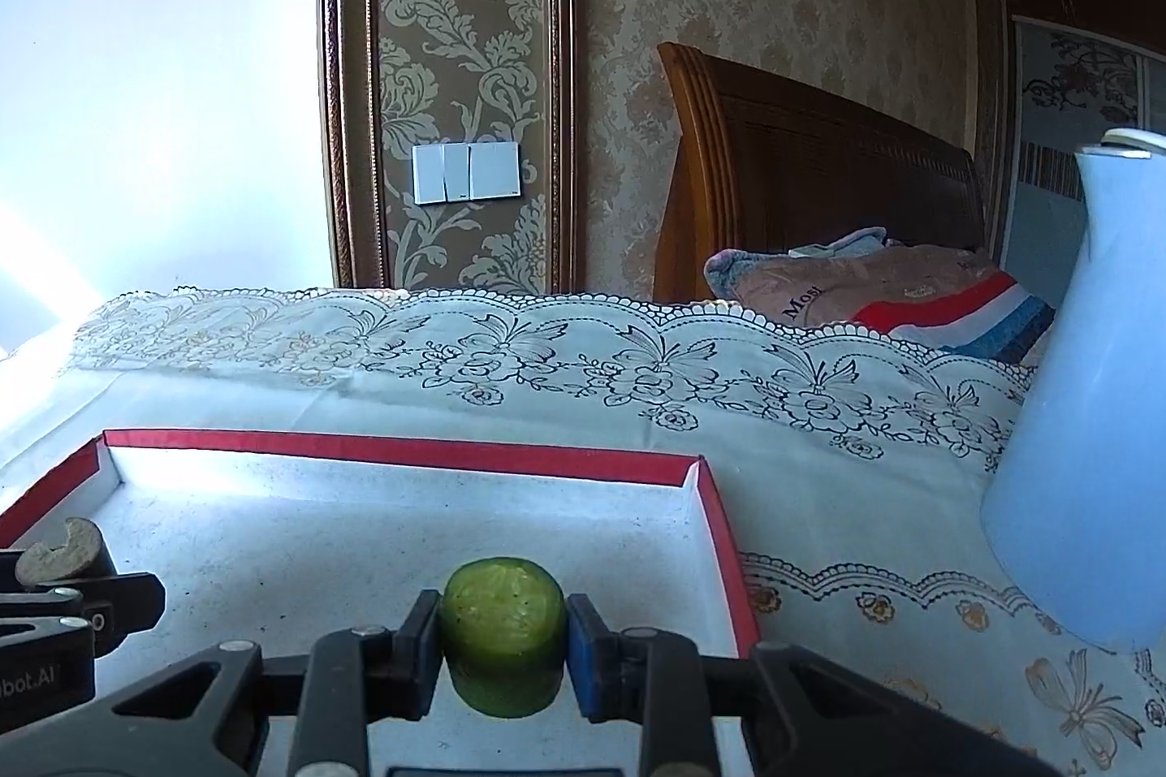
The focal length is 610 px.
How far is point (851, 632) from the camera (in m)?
0.20
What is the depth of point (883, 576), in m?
0.23
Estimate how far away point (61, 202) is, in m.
0.63
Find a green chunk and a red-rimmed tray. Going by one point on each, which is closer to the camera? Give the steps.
Green chunk: pixel (504, 633), depth ≈ 12.1 cm
Red-rimmed tray: pixel (400, 450), depth ≈ 26.9 cm
Comparison: 12.1 < 26.9
Closer: green chunk
